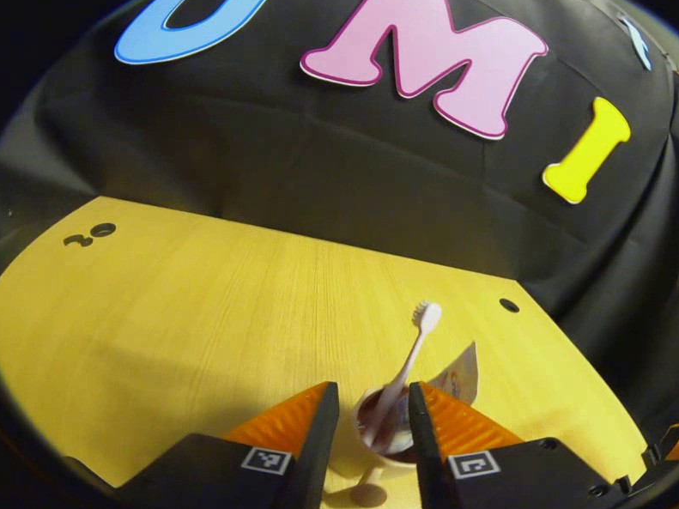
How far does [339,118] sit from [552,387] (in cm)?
58.3

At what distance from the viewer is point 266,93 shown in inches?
13.27

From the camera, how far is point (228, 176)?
42.4 centimetres

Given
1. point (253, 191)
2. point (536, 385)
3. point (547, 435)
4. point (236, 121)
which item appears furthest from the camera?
point (253, 191)

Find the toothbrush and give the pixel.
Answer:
(409,360)

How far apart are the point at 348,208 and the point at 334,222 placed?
4.0cm

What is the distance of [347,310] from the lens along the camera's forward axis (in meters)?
0.361

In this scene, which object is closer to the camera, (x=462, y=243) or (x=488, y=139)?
(x=488, y=139)

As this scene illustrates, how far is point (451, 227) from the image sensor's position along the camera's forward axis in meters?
0.499

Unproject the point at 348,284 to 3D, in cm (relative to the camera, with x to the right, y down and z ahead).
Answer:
(1.3, 5.2, 41.6)

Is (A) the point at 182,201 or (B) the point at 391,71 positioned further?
(A) the point at 182,201

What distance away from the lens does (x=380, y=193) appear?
1.493 feet

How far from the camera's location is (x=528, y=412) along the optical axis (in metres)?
0.240

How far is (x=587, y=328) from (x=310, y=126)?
89.1 cm

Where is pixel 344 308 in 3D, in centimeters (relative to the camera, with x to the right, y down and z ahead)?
(0.6, 8.3, 36.4)

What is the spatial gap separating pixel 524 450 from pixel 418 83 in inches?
18.33

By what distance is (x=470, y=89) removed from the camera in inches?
12.95

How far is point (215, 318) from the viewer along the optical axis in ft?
0.936
